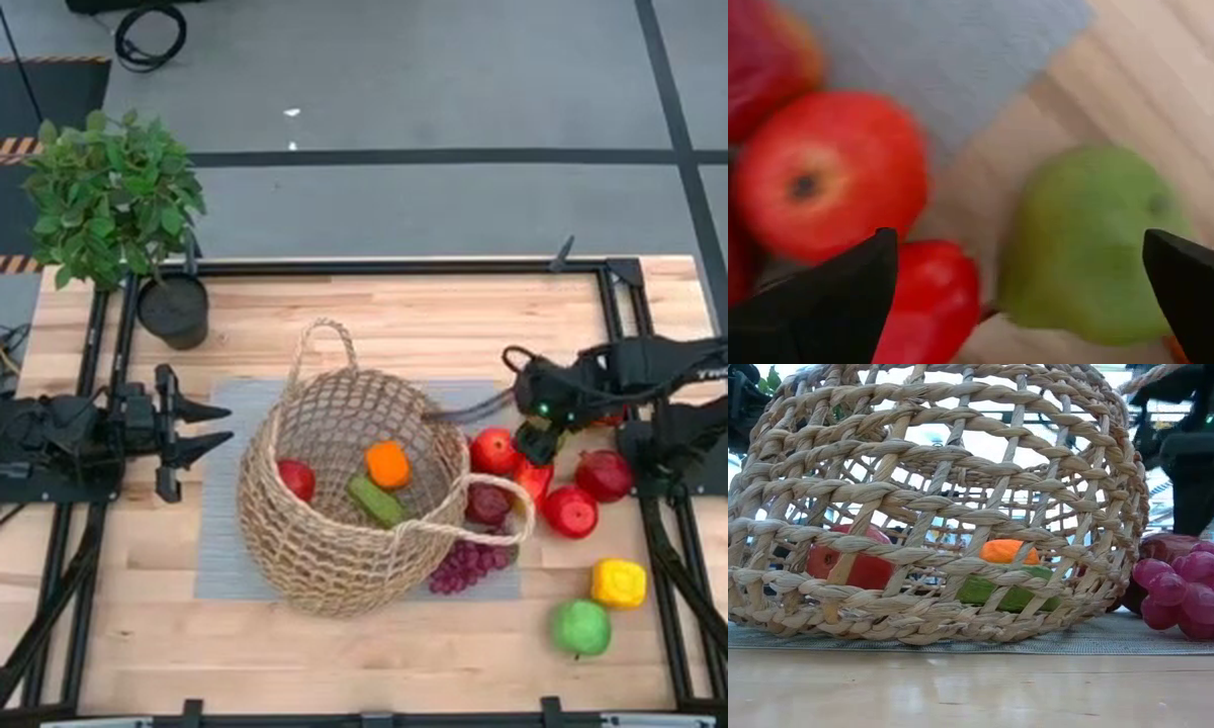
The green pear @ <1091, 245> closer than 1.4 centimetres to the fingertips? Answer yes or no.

No.

